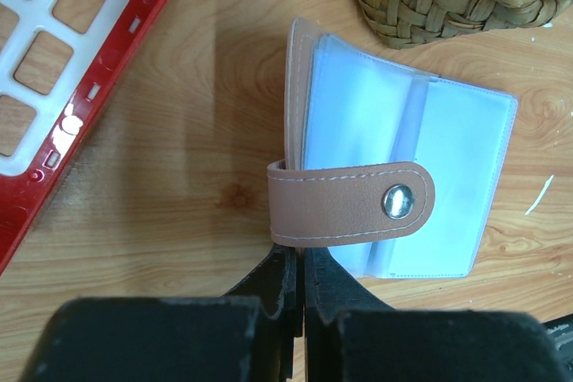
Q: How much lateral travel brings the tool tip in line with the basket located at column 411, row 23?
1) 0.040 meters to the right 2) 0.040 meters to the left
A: 1)
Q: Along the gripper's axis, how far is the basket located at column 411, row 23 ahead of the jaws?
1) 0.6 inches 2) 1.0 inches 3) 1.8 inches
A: 3)
